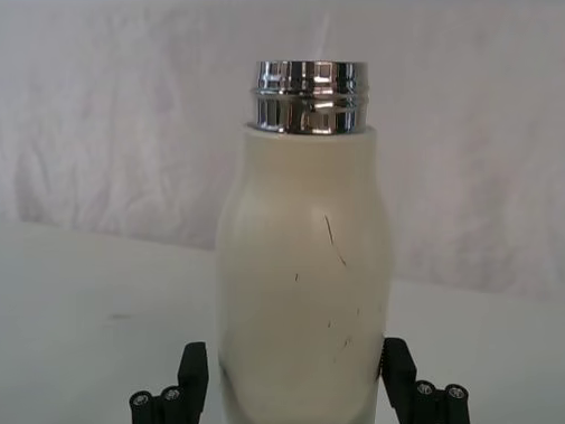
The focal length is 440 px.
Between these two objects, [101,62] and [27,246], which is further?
[101,62]

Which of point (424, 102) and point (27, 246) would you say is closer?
point (424, 102)

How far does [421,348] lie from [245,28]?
1.313 ft

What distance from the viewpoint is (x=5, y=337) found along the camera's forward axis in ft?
1.194

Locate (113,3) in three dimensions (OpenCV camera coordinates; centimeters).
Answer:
(-21.6, -26.6, 55.7)

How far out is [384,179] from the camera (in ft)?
1.768

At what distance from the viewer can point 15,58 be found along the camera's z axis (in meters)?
0.612

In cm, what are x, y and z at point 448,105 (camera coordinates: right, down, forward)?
(18.7, -12.0, 49.8)

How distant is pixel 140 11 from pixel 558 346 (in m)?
0.585

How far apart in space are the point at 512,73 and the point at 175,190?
436 mm

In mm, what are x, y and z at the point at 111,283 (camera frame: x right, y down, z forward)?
(-180, 76, 461)

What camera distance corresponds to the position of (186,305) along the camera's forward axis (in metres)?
0.426

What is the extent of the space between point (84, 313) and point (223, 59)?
1.088 feet

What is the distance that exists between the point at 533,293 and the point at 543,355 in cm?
18.3

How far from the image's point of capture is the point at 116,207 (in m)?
0.641

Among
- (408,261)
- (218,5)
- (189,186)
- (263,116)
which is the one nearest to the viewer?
(263,116)

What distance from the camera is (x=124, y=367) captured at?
13.19 inches

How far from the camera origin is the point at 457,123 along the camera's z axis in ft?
1.644

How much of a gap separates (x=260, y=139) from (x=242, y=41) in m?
0.441

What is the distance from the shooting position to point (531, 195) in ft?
1.655

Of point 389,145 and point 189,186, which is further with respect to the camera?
point 189,186

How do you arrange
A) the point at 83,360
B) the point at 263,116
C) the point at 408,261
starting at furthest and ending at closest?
the point at 408,261 → the point at 83,360 → the point at 263,116

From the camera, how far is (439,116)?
0.503m
